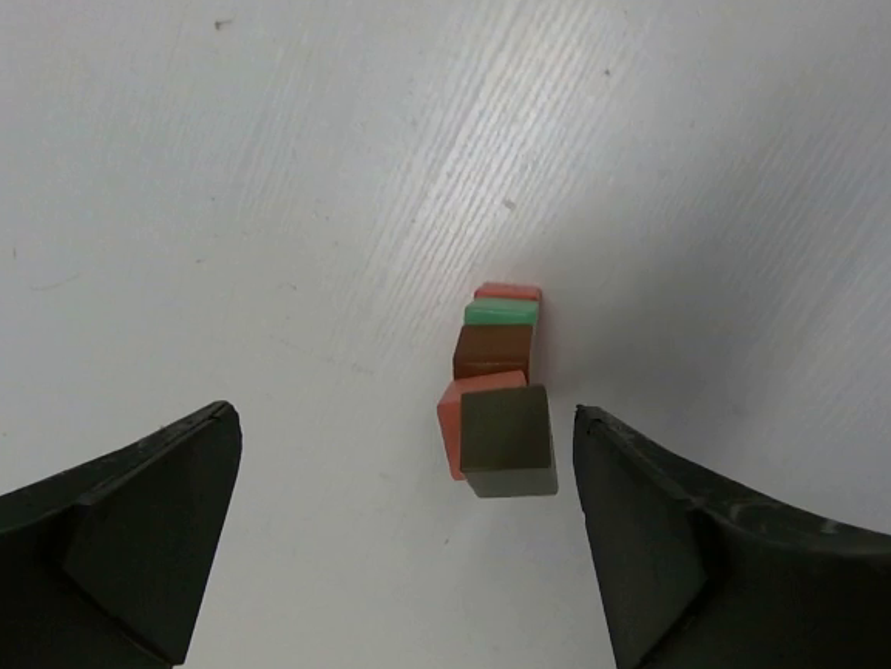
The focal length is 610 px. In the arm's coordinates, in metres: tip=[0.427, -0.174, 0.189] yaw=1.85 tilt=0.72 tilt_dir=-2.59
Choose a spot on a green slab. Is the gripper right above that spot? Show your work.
Green slab: at (487, 312)
Where the gripper would land: (468, 346)
Error right in the image ≈ 0.005 m
Error up in the image ≈ 0.011 m
Image right, in the arm's axes = (cos(yaw), sin(yaw)) = (cos(1.85), sin(1.85)) = (-0.276, 0.961)
Image up, in the arm's axes = (-sin(yaw), cos(yaw)) = (-0.961, -0.276)
Move = error right · image right + error up · image up = 0.005 · (-0.276, 0.961) + 0.011 · (-0.961, -0.276) = (-0.012, 0.002) m
Goal = tip + move = (0.427, -0.174) + (-0.012, 0.002) = (0.415, -0.172) m
Distance to move = √((-0.012)² + 0.002²) = 0.012 m
Lined up (within 0.02 m)? 0.012 < 0.02, so yes
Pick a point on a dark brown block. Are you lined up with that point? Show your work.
Dark brown block: at (507, 444)
Where the gripper would land: (468, 346)
Error right in the image ≈ 0.022 m
Error up in the image ≈ -0.023 m
Image right, in the arm's axes = (cos(yaw), sin(yaw)) = (cos(1.85), sin(1.85)) = (-0.276, 0.961)
Image up, in the arm's axes = (-sin(yaw), cos(yaw)) = (-0.961, -0.276)
Move = error right · image right + error up · image up = 0.022 · (-0.276, 0.961) + (-0.023) · (-0.961, -0.276) = (0.016, 0.027) m
Goal = tip + move = (0.427, -0.174) + (0.016, 0.027) = (0.443, -0.147) m
Distance to move = √(0.016² + 0.027²) = 0.031 m
Lined up (within 0.02 m)? 0.031 ≥ 0.02, so no
